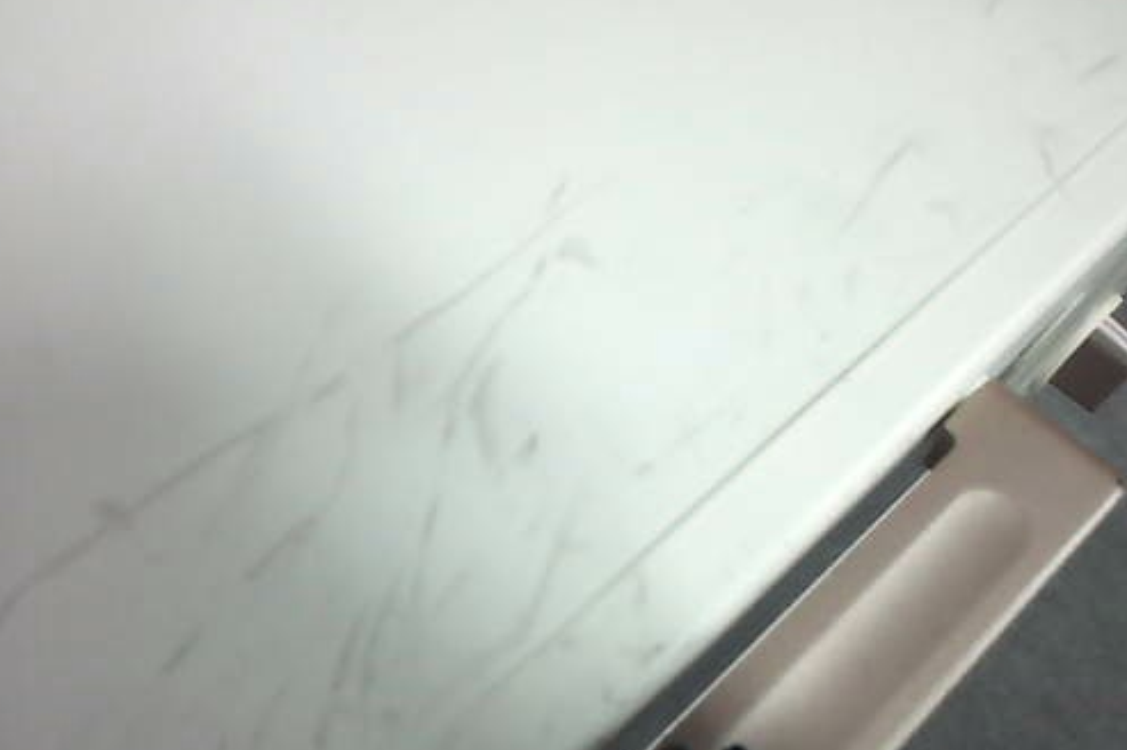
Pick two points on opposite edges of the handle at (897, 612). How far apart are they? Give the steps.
Real span ≈ 2.2 cm
Opposite edges: (841, 564), (965, 672)
Apparent span = √((965 - 841)² + (672 - 564)²) = 164 px
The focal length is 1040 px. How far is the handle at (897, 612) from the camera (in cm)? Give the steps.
Distance from the camera = focal length · real span / apparent span = 1040 · 2.2 / 164 = 14.0 cm
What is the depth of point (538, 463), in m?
0.129
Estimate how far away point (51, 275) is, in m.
0.129
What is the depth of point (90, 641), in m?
0.113
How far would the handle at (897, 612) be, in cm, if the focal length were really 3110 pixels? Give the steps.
Distance from the camera = focal length · real span / apparent span = 3110 · 2.2 / 164 = 41.7 cm
